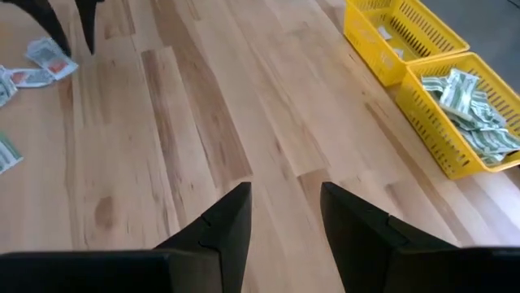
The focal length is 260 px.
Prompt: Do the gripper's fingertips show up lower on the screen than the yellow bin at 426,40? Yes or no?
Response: Yes

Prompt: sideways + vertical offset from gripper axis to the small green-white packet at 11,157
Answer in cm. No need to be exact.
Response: 28 cm left / 5 cm down

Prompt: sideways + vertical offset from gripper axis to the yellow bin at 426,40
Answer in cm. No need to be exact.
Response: 23 cm right / 7 cm up

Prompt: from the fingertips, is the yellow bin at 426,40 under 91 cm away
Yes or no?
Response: Yes

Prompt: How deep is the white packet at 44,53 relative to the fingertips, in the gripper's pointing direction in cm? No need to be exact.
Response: About 28 cm

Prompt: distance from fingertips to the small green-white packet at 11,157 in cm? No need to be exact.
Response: About 33 cm

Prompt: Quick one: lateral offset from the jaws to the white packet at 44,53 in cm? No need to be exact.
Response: 31 cm left

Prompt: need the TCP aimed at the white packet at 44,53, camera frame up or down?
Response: Up

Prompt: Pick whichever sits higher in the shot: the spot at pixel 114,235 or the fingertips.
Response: The fingertips

